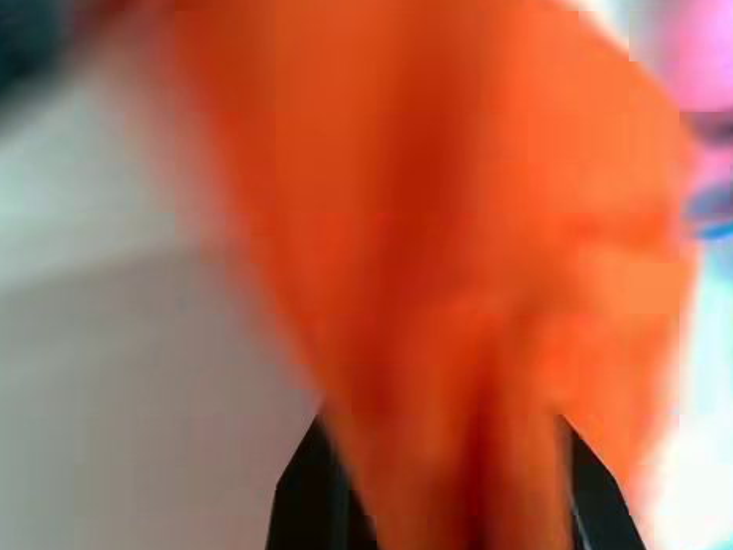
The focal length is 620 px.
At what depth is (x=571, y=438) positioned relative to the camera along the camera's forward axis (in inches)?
2.76

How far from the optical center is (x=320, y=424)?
0.234 ft

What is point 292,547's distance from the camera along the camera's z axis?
0.196 feet

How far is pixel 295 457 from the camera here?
0.229ft

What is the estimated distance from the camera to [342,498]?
63mm
